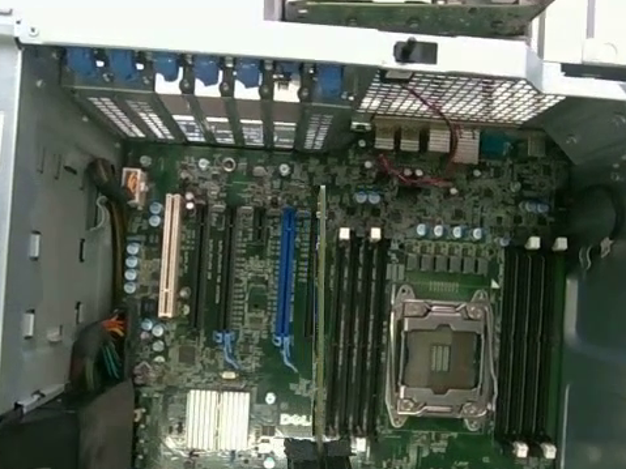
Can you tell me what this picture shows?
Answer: It shows the inside of an open desktop computer case, with a green circuit board, memory slots, expansion slots and a metal-framed processor socket.
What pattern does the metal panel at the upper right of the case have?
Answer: A mesh of small holes
What's the camera depth reading for the CPU socket near 441,357?
Answer: The CPU socket near 441,357 sits about 0.371 m away.
How far away from the viewer does the spot at 226,30 sit?
Answer: The camera is 0.227 m from the spot at 226,30.
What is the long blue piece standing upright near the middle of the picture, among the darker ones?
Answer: An expansion card slot
